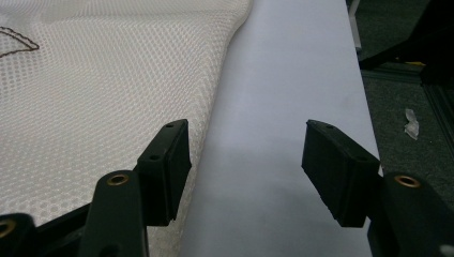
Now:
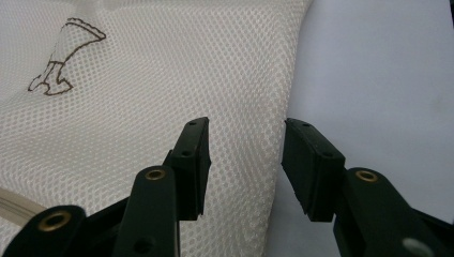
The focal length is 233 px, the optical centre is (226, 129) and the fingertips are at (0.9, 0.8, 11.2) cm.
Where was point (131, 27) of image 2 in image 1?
[66, 39]
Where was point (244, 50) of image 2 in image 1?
[174, 57]
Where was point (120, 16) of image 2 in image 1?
[56, 29]
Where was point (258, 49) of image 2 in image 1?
[187, 56]
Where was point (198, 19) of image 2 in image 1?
[133, 32]
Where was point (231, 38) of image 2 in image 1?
[163, 47]
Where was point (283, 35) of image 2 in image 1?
[209, 43]
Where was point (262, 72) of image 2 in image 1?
[191, 75]
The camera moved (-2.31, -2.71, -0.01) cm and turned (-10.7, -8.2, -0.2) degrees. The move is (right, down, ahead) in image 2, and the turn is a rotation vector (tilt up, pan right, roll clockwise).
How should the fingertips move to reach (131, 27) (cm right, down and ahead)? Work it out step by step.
Match in image 1: (66, 39)
Lens distortion: small
With the camera's turn undone = (66, 39) rotated by (10.7, 8.2, 0.2) degrees = (100, -5)
Parallax in y = -5 - 27 = -32 px
Pixels from centre = -5 - 129 = -134 px
Depth = (focal length * move down - pixels from centre * move ahead) / parallax = (233 * (-2.71) - (-134) * (-0.01)) / (-32) = (-631.43 - 1.34) / (-32) = -632.77 / (-32) = 19.8 cm
Right of the camera = (x - centre x) * depth / focal length = (131 - 226) * 19.8 / 233 = -8.1 cm
Down from the camera = (y - centre y) * depth / focal length = (27 - 129) * 19.8 / 233 = -8.7 cm
Offset = (right, down, depth) - fingertips = (-8.1, -8.7, 19.8) - (0.9, 0.8, 11.2) = (-9.0, -9.5, 8.6) cm
Is that point where the fingertips would close? no
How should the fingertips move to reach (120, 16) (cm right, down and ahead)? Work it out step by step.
Match in image 1: (56, 29)
Lens distortion: small
With the camera's turn undone = (56, 29) rotated by (10.7, 8.2, 0.2) degrees = (89, -16)
Parallax in y = -16 - 16 = -32 px
Pixels from centre = -16 - 129 = -145 px
Depth = (focal length * move down - pixels from centre * move ahead) / parallax = (233 * (-2.71) - (-145) * (-0.01)) / (-32) = (-631.43 - 1.45) / (-32) = -632.88 / (-32) = 19.8 cm
Right of the camera = (x - centre x) * depth / focal length = (120 - 226) * 19.8 / 233 = -9.0 cm
Down from the camera = (y - centre y) * depth / focal length = (16 - 129) * 19.8 / 233 = -9.6 cm
Offset = (right, down, depth) - fingertips = (-9.0, -9.6, 19.8) - (0.9, 0.8, 11.2) = (-9.9, -10.4, 8.6) cm
Is that point where the fingertips would close? no
